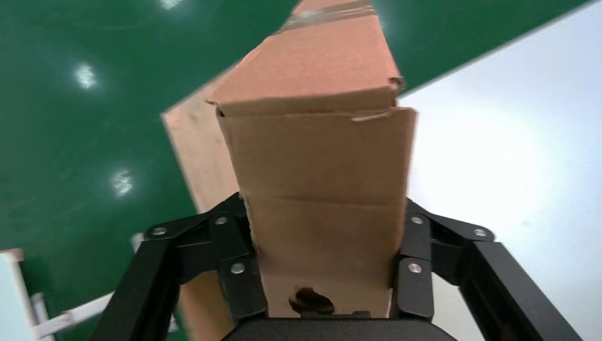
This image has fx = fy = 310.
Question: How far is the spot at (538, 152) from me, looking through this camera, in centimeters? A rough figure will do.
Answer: The depth is 41 centimeters.

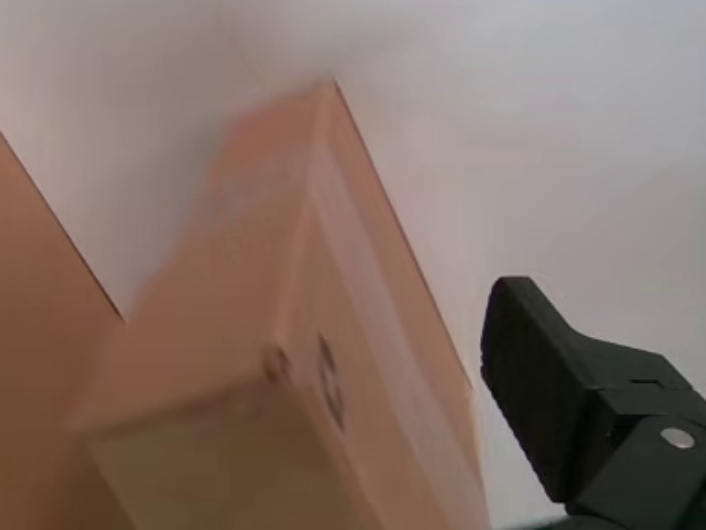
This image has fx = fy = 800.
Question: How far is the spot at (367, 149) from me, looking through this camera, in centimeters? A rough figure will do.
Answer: The depth is 40 centimeters.

